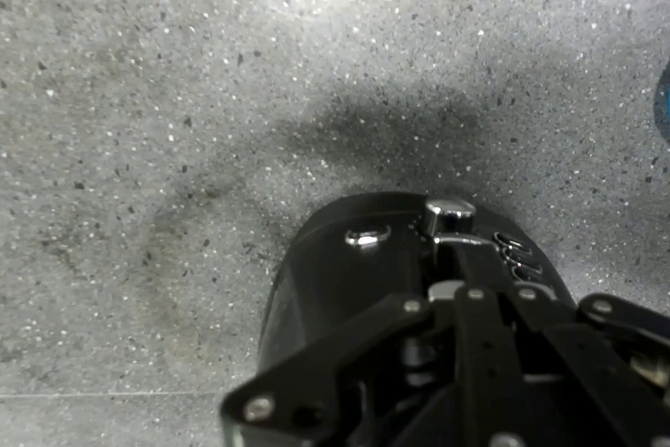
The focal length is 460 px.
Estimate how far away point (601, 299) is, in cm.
12.3
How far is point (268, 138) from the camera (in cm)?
24.1
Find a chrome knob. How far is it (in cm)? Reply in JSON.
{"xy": [449, 213], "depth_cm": 18.9}
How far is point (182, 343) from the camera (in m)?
0.29
